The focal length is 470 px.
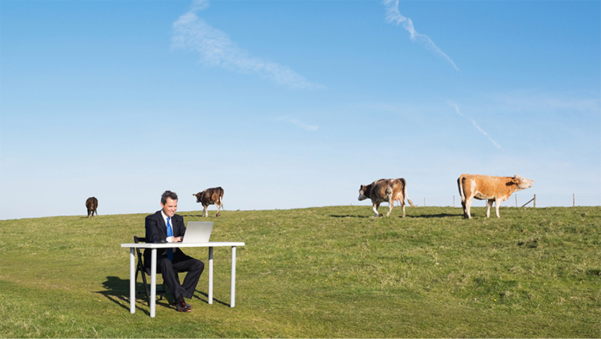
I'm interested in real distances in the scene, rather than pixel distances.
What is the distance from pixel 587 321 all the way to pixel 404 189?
1915 centimetres

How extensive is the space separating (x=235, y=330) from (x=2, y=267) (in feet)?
45.6

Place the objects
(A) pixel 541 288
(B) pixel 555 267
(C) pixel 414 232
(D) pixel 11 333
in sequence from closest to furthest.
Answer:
(D) pixel 11 333 → (A) pixel 541 288 → (B) pixel 555 267 → (C) pixel 414 232

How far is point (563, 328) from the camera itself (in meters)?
7.77

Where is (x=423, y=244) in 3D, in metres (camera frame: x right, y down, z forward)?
(4.68, 2.84, 17.72)

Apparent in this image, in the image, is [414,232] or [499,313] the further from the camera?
[414,232]

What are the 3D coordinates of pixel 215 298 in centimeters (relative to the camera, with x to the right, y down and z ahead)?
(-175, 265, 959)

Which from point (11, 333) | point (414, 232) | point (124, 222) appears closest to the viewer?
point (11, 333)

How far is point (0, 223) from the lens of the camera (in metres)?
38.2

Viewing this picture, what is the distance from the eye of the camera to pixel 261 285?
11.7m

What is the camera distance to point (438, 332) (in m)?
7.32

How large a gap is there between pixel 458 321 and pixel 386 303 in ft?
5.64

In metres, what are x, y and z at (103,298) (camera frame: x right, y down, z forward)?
(-3.93, 2.58, 9.30)

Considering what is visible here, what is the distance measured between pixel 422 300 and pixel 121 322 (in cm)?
603

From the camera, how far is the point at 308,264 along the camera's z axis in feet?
47.5

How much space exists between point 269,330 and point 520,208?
25.2 metres

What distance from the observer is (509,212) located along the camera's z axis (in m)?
25.4

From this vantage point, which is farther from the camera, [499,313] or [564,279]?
[564,279]

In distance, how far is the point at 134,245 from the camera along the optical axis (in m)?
7.81

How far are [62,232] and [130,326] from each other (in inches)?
958

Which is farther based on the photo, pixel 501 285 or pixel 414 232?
pixel 414 232

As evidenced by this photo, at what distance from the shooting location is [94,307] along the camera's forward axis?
8484 mm

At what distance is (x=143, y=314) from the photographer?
7.98 m
